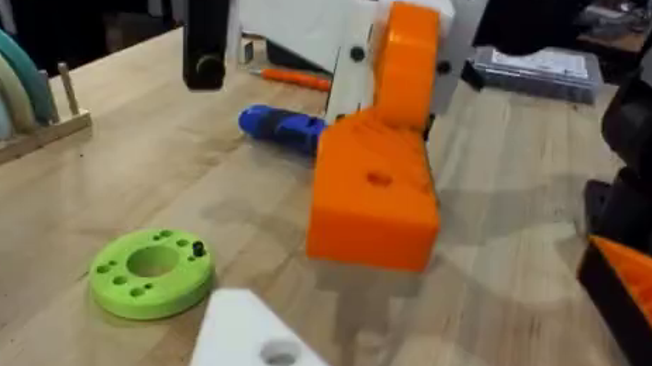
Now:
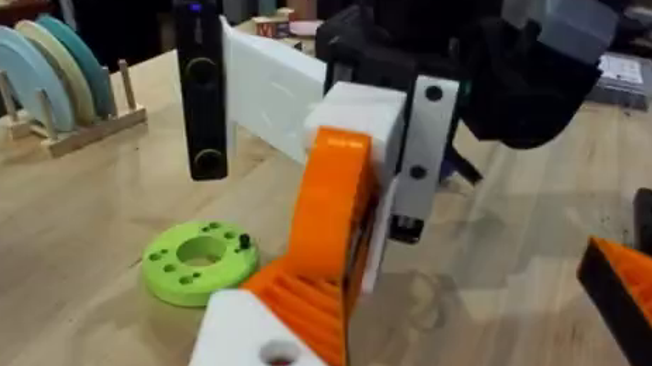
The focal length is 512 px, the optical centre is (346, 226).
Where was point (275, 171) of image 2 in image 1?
[228, 175]
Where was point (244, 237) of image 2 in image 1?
[197, 244]
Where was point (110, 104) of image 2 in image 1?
[51, 110]
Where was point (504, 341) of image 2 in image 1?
[465, 337]
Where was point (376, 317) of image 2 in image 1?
[337, 320]
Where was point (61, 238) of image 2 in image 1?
[0, 253]
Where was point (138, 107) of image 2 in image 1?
[82, 112]
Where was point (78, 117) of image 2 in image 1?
[15, 124]
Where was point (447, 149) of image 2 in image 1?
moved
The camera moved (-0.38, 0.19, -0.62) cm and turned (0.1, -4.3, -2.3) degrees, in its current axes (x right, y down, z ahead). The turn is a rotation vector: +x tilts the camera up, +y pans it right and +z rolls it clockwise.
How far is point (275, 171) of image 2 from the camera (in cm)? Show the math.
Same point in image 1: (228, 175)
Lens distortion: small
Without the rotation = (228, 175) rotated by (-0.1, 4.3, 2.3) degrees = (270, 173)
Parallax in x = 270 - 275 = -5 px, too small to triangulate
Depth by eye ~ 55.4 cm
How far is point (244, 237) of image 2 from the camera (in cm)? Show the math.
Same point in image 1: (197, 244)
Lens distortion: small
Without the rotation = (197, 244) rotated by (-0.1, 4.3, 2.3) degrees = (237, 239)
Parallax in x = 237 - 244 = -7 px, too small to triangulate
Depth by eye ~ 41.8 cm
